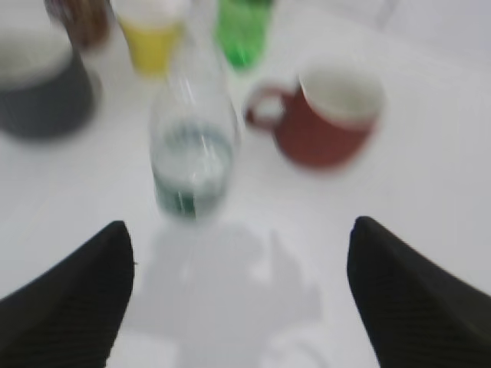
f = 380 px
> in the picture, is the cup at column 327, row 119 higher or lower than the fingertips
higher
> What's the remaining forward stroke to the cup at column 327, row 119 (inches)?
6.1in
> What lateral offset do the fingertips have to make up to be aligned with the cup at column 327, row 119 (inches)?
right: 2.5in
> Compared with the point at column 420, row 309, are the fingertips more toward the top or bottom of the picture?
top
